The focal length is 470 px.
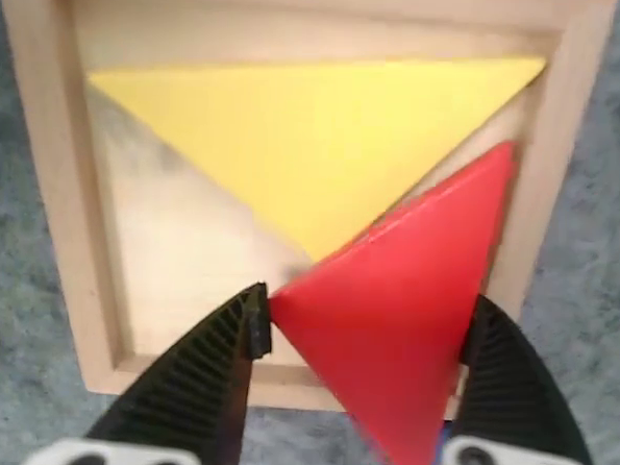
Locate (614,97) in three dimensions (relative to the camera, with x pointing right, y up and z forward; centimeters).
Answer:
(7.4, 3.3, 11.4)

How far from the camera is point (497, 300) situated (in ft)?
0.45

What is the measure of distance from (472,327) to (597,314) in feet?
0.19

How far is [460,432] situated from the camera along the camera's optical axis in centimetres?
8.0

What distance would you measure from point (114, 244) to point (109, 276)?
0.034ft

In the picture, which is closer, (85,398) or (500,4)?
(500,4)

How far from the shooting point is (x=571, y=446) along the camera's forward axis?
0.08 m

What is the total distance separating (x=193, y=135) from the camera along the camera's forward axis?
0.12m

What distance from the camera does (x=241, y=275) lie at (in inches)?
5.45

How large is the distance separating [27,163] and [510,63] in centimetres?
12.1

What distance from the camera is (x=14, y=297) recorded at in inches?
5.62

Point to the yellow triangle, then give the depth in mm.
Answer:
(319, 135), 116 mm

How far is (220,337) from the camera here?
10.4cm

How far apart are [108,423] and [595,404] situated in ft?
0.51

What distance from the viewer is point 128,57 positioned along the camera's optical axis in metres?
0.11

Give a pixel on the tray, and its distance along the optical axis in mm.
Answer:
(48, 188), 123 mm

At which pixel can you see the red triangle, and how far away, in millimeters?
(401,343), 119 millimeters

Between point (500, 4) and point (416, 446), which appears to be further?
point (416, 446)

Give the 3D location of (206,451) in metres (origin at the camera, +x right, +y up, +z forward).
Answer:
(-0.017, -0.036, 0.079)

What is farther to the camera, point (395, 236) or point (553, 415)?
point (395, 236)
